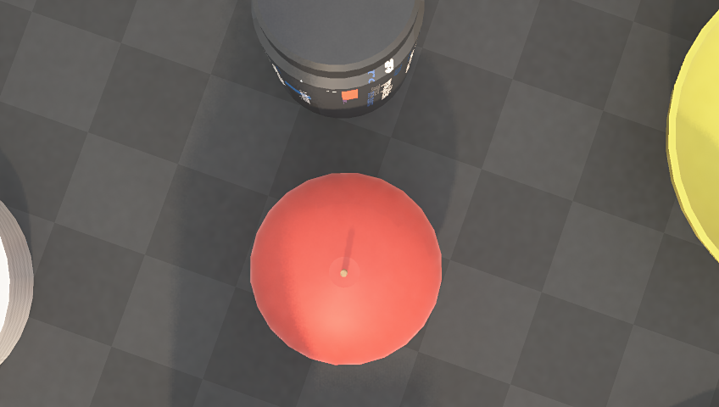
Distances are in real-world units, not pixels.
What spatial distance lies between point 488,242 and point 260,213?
11.2 centimetres

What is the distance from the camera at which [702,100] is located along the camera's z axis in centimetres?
34.3

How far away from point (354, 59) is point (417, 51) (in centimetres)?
10.3

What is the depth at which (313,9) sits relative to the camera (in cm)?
26.0

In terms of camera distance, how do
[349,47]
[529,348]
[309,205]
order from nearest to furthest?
[349,47] → [309,205] → [529,348]

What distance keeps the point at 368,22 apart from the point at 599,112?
150 millimetres

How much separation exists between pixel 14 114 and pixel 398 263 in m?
0.210

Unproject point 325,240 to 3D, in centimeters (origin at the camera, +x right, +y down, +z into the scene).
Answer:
(-1.3, 1.4, 27.7)

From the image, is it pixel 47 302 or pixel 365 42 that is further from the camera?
pixel 47 302

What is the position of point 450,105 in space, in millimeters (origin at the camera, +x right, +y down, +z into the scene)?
(45, -48, 354)

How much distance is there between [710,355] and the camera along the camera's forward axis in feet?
1.143

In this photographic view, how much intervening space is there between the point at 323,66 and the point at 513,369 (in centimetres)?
17.9

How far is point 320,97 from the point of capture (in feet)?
0.987

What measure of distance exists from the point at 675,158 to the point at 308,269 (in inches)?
6.38

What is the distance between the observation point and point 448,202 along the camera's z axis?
0.352m

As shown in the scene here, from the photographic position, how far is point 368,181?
0.979 ft

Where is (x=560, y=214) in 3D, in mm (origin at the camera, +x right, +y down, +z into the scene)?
(98, 5, 352)

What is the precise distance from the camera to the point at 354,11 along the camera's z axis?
0.260 metres

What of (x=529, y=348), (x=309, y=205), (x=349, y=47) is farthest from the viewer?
(x=529, y=348)

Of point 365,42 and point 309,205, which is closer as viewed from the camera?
point 365,42

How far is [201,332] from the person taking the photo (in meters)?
0.349

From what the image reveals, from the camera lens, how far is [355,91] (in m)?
0.286
